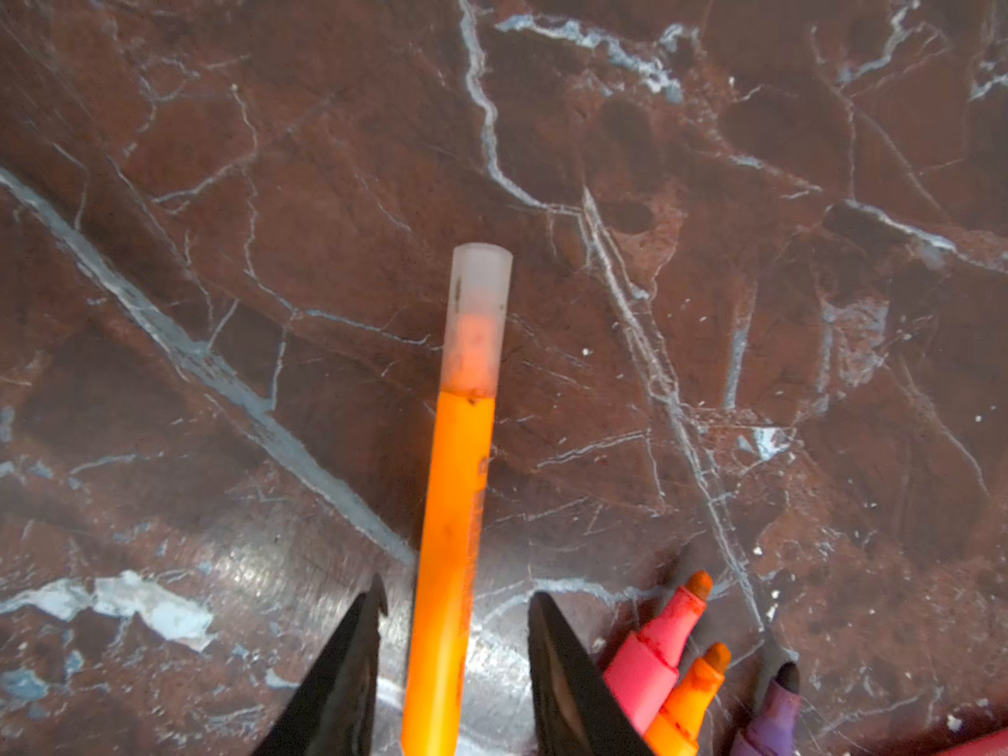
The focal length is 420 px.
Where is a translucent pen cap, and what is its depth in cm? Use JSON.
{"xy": [479, 287], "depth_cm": 10.9}
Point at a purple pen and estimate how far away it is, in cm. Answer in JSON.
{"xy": [777, 712], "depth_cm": 12.8}
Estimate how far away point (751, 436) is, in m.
0.132
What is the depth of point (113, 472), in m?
0.110
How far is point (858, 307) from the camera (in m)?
0.133
